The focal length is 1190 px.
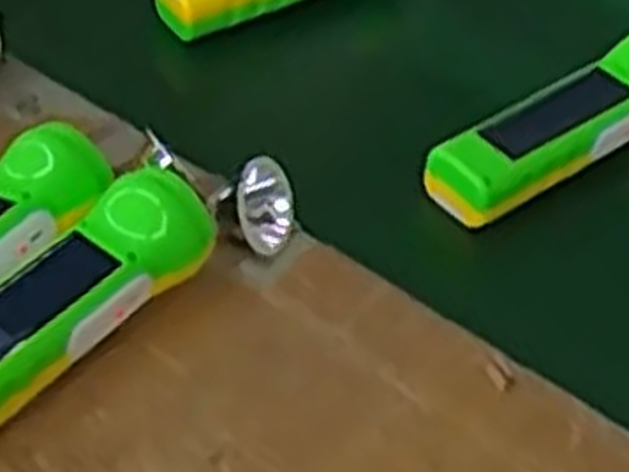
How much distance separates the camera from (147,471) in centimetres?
46.2

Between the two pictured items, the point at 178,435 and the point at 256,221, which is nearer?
the point at 178,435

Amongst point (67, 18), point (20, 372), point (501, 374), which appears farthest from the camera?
point (67, 18)

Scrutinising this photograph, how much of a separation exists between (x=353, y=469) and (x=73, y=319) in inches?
4.92

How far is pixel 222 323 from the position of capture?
51.4 centimetres

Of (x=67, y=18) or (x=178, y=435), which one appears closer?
(x=178, y=435)

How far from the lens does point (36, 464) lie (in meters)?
0.451

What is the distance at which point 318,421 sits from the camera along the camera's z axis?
19.05 inches

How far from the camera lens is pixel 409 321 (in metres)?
0.528

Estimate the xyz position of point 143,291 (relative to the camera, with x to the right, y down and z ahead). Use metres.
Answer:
(-0.072, 0.023, 0.496)

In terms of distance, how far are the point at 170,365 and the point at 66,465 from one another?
0.210 ft

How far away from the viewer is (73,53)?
847 millimetres

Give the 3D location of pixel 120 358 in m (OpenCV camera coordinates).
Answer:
(-0.081, 0.051, 0.496)

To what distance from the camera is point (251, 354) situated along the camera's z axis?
1.651 feet

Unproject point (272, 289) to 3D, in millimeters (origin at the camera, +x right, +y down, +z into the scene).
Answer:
(-19, 24, 532)

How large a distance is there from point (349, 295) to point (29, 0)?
399mm

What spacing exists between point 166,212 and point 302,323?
7.7 centimetres

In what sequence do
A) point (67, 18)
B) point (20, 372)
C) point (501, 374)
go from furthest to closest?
1. point (67, 18)
2. point (501, 374)
3. point (20, 372)

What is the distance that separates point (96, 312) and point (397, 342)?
13.1cm

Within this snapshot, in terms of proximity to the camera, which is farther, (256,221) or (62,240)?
(256,221)

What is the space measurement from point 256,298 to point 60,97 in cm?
17.2

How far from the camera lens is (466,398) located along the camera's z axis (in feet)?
1.636

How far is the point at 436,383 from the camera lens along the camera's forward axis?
502mm
